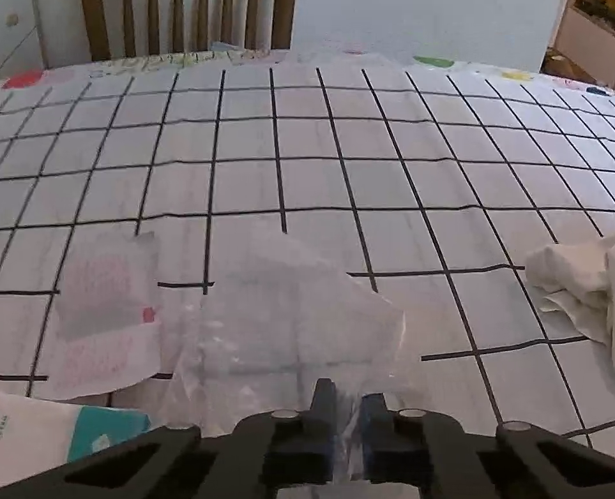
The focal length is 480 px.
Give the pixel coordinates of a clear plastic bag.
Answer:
(287, 323)

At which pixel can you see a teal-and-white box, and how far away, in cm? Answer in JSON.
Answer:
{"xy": [31, 432], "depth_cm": 13.6}

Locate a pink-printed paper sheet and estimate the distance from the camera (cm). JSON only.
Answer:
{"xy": [102, 323], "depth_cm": 19.5}

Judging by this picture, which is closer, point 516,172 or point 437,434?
point 437,434

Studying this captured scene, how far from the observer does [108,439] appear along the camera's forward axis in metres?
0.138

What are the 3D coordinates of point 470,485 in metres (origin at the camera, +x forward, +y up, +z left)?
(0.069, -0.039, -0.027)

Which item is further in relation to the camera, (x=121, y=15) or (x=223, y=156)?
(x=121, y=15)

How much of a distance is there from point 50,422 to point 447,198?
0.232 metres

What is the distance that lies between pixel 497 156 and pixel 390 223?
11.5 cm

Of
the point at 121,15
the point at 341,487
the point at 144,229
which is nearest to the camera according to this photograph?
the point at 341,487

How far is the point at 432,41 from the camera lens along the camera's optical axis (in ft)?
3.588

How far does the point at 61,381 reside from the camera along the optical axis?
0.553ft

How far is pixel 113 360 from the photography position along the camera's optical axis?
182mm

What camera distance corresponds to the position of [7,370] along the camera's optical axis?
17.5cm

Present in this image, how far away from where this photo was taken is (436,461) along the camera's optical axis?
80 millimetres

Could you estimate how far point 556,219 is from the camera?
0.264 metres

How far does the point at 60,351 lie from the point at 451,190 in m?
0.227

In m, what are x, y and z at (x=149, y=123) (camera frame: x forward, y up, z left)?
(0.310, 0.087, 0.109)

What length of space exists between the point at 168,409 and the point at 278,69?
11.63 inches

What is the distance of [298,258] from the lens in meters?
0.171
